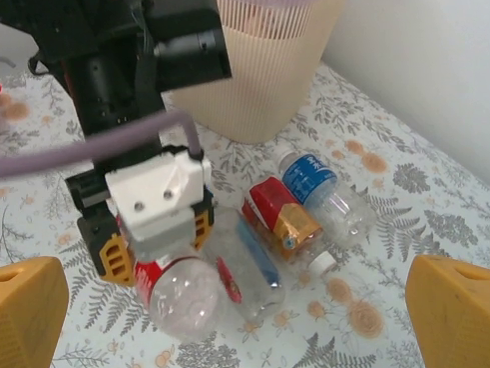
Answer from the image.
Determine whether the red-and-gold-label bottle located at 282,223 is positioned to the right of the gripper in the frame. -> Yes.
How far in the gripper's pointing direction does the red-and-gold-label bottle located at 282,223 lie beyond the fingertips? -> Approximately 29.7 cm.
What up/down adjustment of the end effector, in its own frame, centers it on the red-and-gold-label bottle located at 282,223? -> 22.7 cm down.
